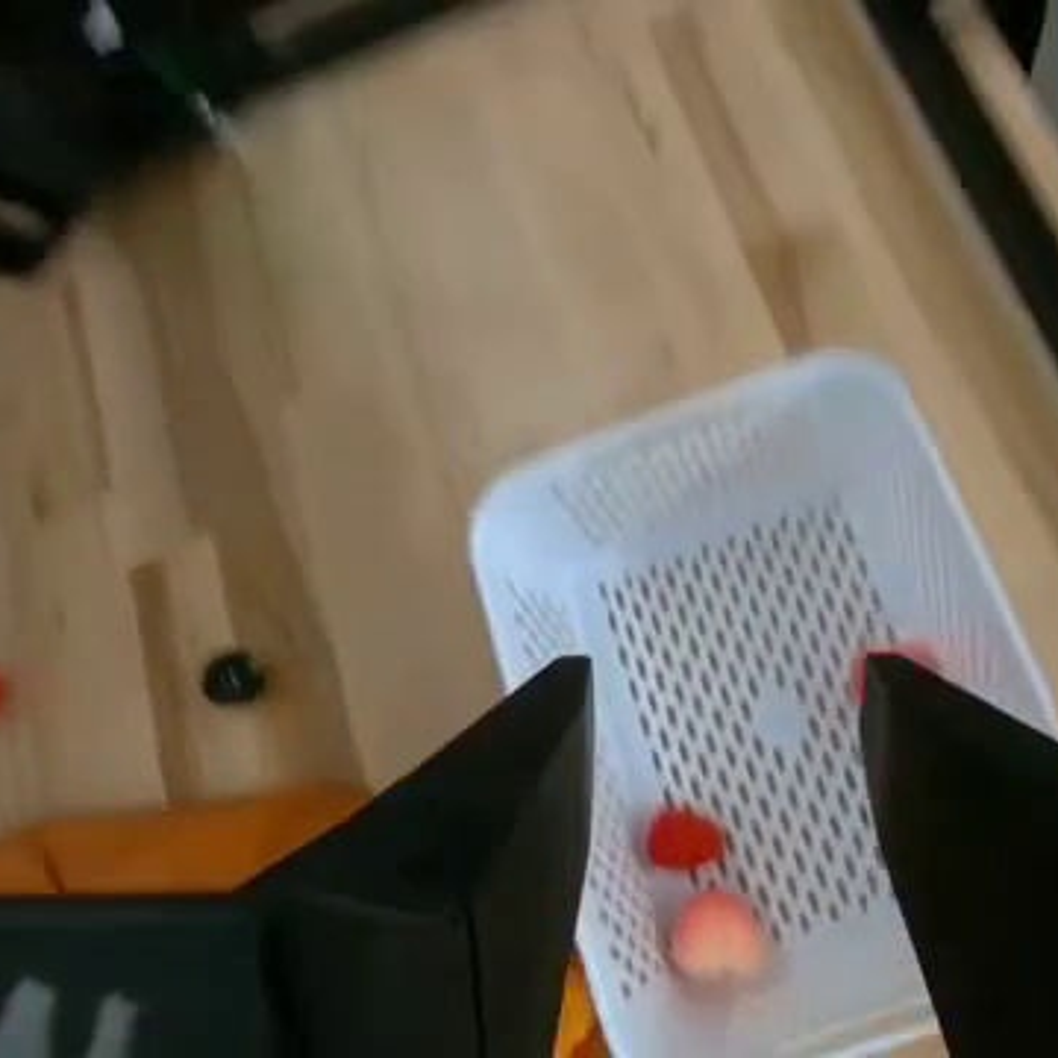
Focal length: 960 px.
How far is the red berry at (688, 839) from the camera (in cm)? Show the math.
Physical span ≈ 2.8 cm
Opposite edges: (648, 839), (724, 839)
Apparent span = 724 − 648 = 76 px
Depth = focal length × physical span / apparent span = 960 × 2.8 / 76 = 35.4 cm
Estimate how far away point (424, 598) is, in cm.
40.2
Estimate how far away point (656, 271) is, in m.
0.423
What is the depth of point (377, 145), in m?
0.469
